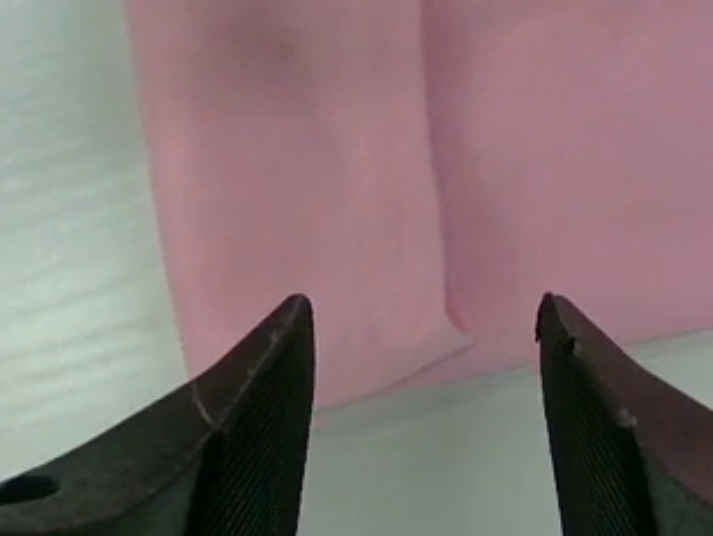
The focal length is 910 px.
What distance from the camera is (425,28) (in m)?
0.224

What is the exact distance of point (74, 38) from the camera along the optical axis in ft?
0.701

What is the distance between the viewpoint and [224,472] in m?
0.091

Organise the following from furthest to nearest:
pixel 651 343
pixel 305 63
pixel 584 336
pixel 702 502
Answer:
pixel 651 343
pixel 305 63
pixel 584 336
pixel 702 502

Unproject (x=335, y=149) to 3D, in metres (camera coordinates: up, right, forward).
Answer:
(0.030, -0.005, 0.225)

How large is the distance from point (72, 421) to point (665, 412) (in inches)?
6.48

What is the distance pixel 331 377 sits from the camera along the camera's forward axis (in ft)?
0.765

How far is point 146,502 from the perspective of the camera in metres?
0.077

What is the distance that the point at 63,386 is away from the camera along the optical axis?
8.82 inches

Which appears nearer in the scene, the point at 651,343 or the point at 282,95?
the point at 282,95

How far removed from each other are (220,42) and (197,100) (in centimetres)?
1.5

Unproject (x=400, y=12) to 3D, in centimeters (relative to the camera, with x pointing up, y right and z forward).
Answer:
(6.3, 1.1, 22.0)

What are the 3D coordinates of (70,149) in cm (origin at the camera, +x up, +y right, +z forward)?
(2.8, -6.7, 21.7)

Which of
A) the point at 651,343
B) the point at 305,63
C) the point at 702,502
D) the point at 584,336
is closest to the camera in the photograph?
the point at 702,502

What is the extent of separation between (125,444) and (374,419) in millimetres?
148

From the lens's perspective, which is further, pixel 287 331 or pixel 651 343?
pixel 651 343

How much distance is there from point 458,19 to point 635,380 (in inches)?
5.48

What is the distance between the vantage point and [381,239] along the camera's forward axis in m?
0.230

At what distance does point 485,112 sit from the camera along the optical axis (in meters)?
0.230

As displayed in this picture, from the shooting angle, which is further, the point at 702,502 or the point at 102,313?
the point at 102,313

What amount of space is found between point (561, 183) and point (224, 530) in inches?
6.53

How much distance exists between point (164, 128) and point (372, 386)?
8.3 cm

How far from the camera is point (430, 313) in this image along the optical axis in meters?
0.235
